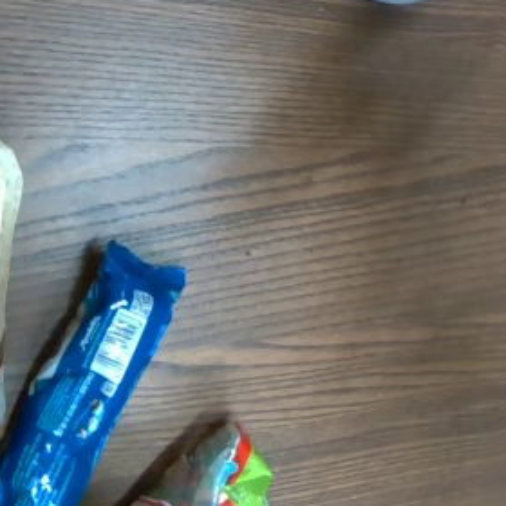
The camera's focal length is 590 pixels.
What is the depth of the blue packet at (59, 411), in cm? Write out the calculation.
Physical size ~ 4.5 cm
Edges: (29, 396), (108, 436)
Size in the image = sqrt((108 - 29)**2 + (436 - 396)**2) = 89 px
Depth = focal length * physical size / size in the image = 590 * 4.5 / 89 = 29.8 cm
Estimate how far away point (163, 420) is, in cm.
34.8
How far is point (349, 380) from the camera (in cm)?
39.8
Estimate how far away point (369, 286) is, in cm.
40.0
